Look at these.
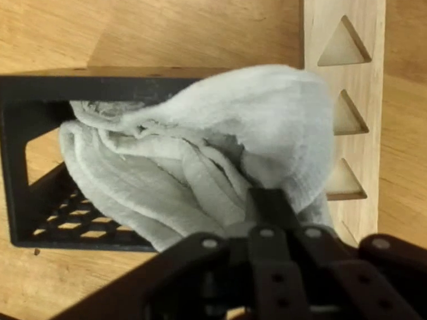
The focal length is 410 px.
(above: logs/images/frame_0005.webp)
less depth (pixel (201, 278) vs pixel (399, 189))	Pixel (201, 278)
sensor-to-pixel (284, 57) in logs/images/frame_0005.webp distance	29.3 cm
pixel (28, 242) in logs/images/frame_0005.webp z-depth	19.9 cm
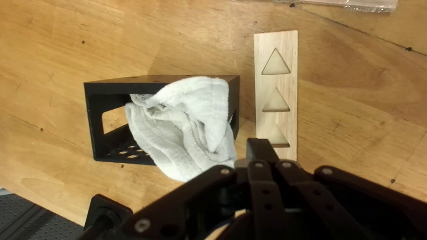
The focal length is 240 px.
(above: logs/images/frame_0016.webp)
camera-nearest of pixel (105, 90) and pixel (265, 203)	Pixel (265, 203)
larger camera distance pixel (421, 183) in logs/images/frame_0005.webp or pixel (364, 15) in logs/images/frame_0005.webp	Pixel (421, 183) in logs/images/frame_0005.webp
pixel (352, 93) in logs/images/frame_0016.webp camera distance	31.0 cm
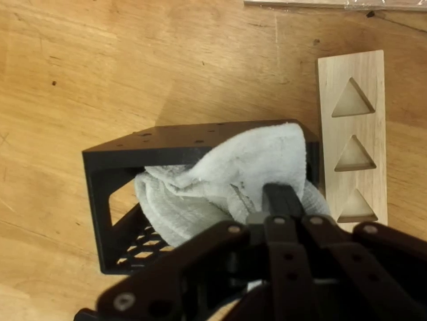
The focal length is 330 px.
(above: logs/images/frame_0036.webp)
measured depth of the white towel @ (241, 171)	17.2 cm
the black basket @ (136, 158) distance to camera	19.5 cm
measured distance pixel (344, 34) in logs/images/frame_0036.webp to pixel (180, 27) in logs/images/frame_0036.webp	14.4 cm
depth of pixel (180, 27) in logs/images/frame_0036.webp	29.6 cm
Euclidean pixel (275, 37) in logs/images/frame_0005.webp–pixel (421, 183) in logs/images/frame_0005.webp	15.5 cm
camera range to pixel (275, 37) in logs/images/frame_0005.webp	29.0 cm
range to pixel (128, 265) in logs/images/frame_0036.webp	21.3 cm
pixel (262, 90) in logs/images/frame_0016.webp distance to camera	31.7 cm
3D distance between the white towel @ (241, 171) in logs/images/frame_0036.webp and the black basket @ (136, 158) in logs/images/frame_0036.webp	6.5 cm
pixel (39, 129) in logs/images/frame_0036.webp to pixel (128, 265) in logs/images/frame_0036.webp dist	20.0 cm
